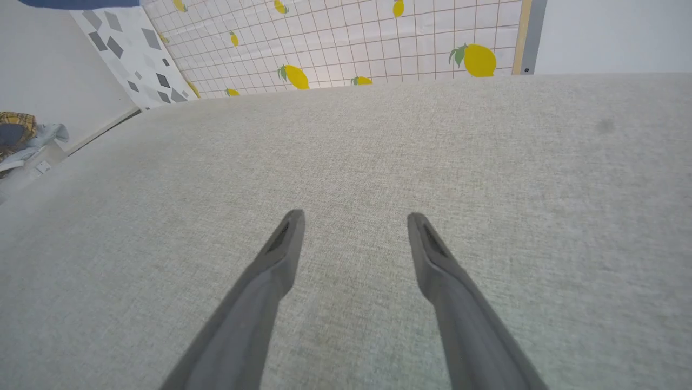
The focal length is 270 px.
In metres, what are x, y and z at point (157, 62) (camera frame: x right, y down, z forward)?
(-0.818, -0.571, 1.129)

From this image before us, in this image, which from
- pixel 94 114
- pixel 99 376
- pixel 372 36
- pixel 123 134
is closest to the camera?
pixel 99 376

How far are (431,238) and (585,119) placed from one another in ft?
0.582

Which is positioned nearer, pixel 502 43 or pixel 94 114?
pixel 502 43

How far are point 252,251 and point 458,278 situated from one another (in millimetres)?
124

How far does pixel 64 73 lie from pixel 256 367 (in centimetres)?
215.9

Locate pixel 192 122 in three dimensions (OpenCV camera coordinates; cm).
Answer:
(-21.0, -9.7, 36.2)

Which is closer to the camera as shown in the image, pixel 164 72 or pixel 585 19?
pixel 585 19

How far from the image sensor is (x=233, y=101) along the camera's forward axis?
1.349ft

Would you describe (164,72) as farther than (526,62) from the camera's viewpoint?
Yes

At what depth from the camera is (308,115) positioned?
0.289m

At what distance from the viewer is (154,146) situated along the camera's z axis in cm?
32.7

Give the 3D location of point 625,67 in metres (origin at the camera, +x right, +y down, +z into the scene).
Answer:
(0.769, -0.347, 0.698)

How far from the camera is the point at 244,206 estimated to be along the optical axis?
19.4 cm

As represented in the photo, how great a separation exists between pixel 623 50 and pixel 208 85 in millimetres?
1396

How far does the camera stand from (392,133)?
8.70 inches

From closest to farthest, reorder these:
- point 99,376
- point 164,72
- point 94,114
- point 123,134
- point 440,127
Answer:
1. point 99,376
2. point 440,127
3. point 123,134
4. point 164,72
5. point 94,114

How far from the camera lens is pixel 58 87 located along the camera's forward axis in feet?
4.562

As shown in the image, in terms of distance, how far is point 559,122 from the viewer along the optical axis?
18.5 cm

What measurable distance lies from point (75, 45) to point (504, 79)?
2.095 m

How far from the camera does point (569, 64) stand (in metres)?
0.747

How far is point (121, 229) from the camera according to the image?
0.212 meters

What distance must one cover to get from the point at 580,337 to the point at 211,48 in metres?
1.216
